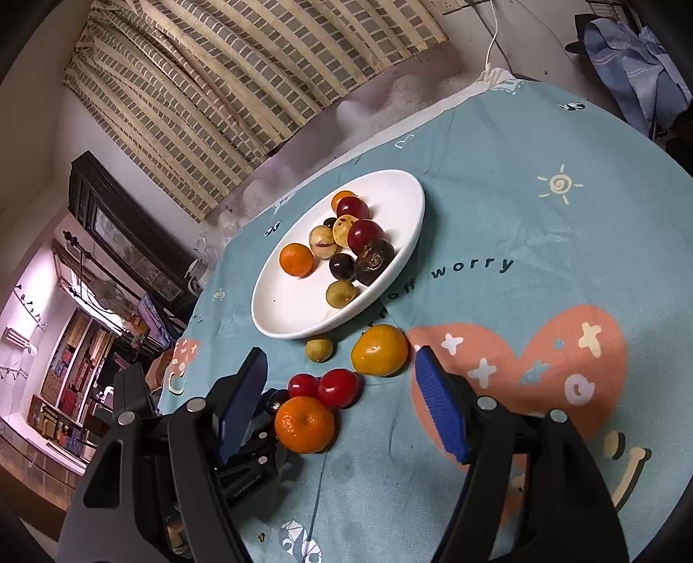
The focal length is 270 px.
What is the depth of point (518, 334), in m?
0.14
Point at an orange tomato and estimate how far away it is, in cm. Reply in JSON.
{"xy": [304, 425], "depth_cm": 16.7}
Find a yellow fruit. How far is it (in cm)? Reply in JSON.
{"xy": [381, 351], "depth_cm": 17.7}
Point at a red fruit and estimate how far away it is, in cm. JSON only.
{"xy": [338, 389], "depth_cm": 18.7}
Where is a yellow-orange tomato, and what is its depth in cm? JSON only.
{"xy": [294, 257], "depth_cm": 33.1}
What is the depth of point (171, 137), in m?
0.94
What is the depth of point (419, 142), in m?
0.38
